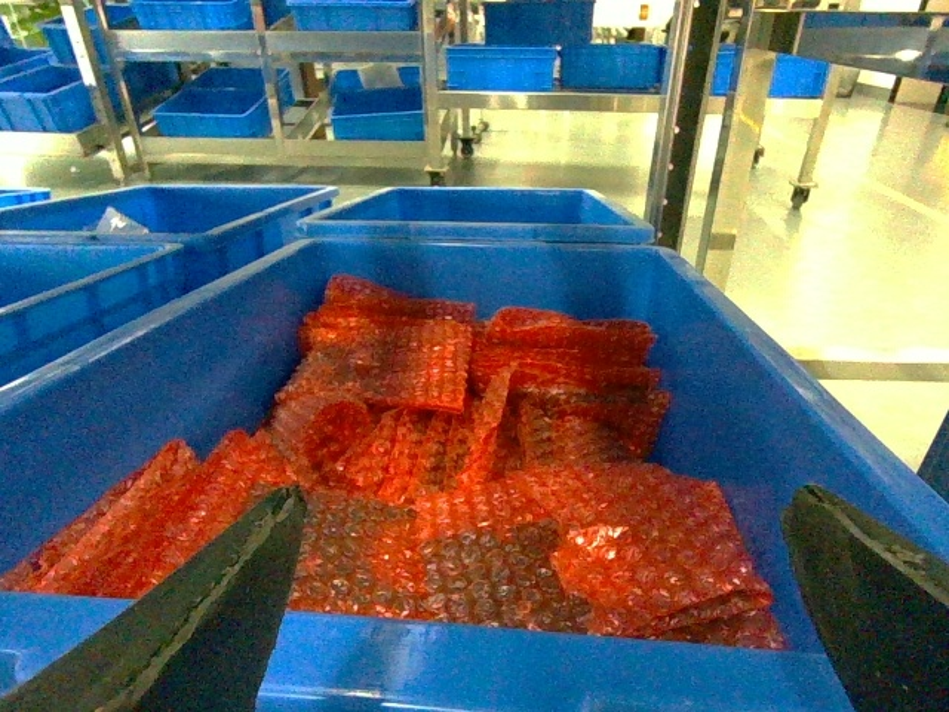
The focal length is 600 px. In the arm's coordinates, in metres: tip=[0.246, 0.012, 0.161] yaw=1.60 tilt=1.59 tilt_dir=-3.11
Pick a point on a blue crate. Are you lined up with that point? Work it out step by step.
Blue crate: pixel (742, 386)
Where the gripper would land if lowered straight down: (523, 680)
Gap right in the picture ≈ 0.124 m
Gap up in the picture ≈ 0.190 m
Picture right, in the arm's axes = (cos(yaw), sin(yaw)) = (cos(1.60), sin(1.60)) = (-0.029, 1.000)
Picture up, in the arm's axes = (-sin(yaw), cos(yaw)) = (-1.000, -0.029)
Move = gap right × picture right + gap up × picture up = 0.124 × (-0.029, 1.000) + 0.190 × (-1.000, -0.029) = (-0.194, 0.118) m
Target = tip + move = (0.246, 0.012) + (-0.194, 0.118) = (0.052, 0.130) m
Distance to move = √((-0.194)² + 0.118²) = 0.227 m
Lined up (within 0.02 m)? 0.227 ≥ 0.02, so no
